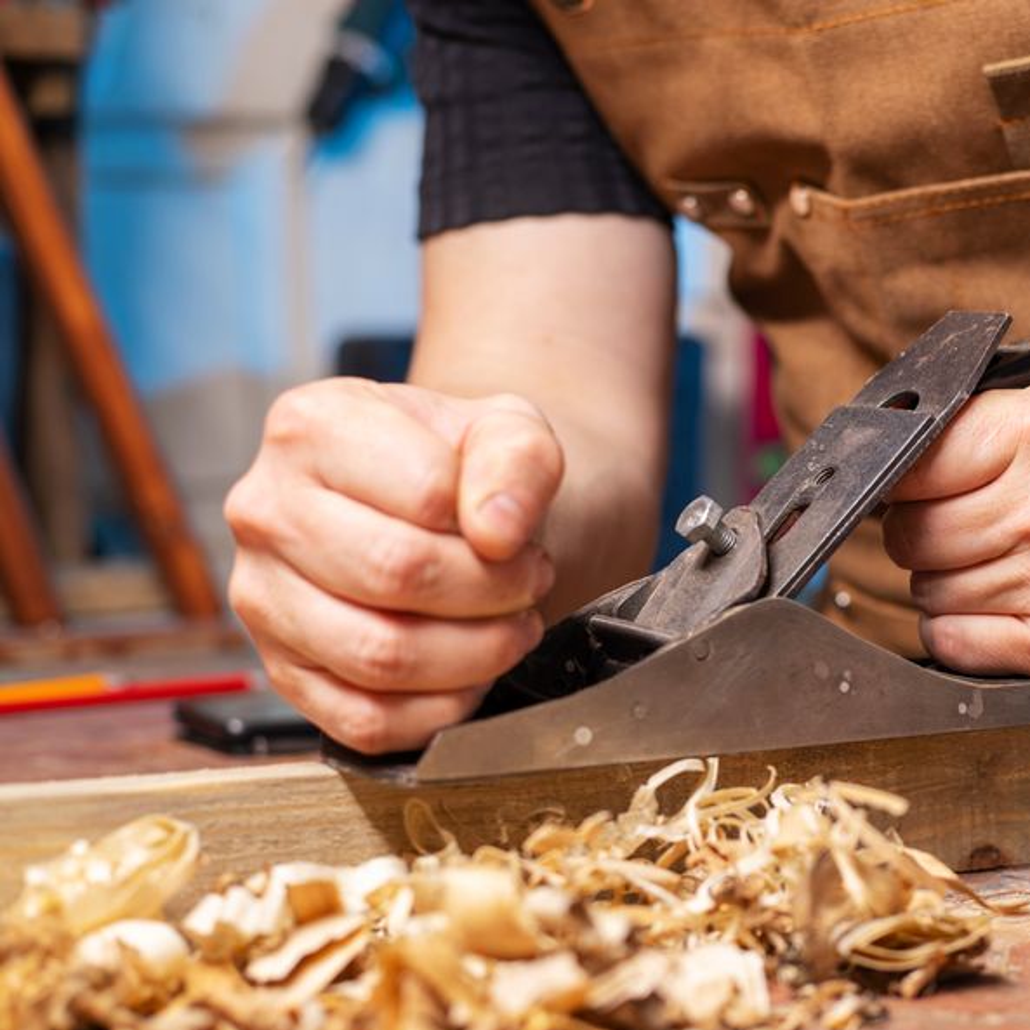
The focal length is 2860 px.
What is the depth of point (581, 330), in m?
1.213
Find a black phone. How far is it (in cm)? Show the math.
Pixel: (245, 725)
Edges: (176, 716), (318, 732)
Size in the image = sqrt((318 - 176)^2 + (732 - 716)^2) = 143 px
Physical size: about 5.7 cm
Distance = focal length * physical size / size in the image = 2860 * 5.7 / 143 = 114.0 cm
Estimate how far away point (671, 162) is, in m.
1.213
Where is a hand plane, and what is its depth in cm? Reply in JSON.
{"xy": [752, 619], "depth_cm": 91.1}
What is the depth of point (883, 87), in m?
1.125
